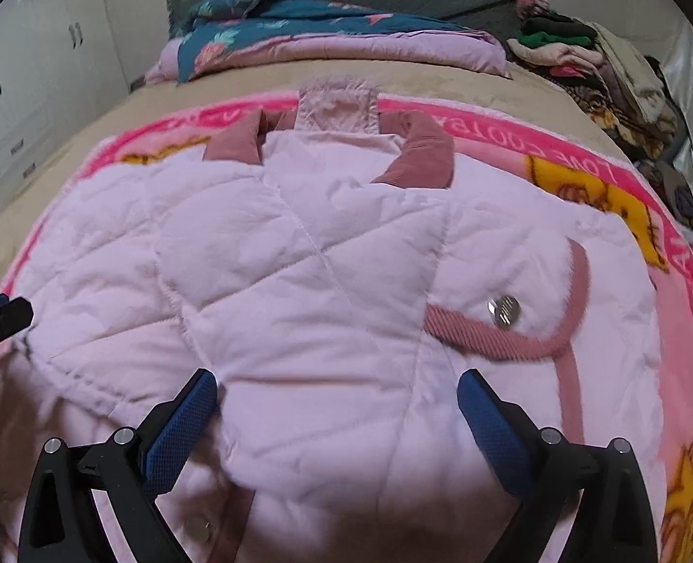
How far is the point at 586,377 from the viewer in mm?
95

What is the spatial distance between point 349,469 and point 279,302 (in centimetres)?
6.2

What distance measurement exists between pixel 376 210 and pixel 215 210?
0.07 meters

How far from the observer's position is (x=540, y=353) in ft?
0.31

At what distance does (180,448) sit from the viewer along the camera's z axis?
6.9 centimetres

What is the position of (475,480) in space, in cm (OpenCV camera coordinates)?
(4.2, 6.4, 7.3)

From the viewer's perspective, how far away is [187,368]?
0.10 meters

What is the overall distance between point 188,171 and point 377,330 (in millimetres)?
153

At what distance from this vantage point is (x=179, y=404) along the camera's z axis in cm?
7.6

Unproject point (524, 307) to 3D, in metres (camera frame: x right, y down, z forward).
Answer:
(0.071, 0.010, 0.102)

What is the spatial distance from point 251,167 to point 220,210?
0.05 m

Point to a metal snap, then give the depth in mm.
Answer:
[503, 310], 104 mm

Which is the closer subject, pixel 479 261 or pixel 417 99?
pixel 479 261

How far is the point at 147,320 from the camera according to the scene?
10.1 centimetres

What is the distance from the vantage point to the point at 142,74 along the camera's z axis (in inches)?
61.59

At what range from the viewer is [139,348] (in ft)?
0.30

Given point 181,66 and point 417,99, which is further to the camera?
point 181,66
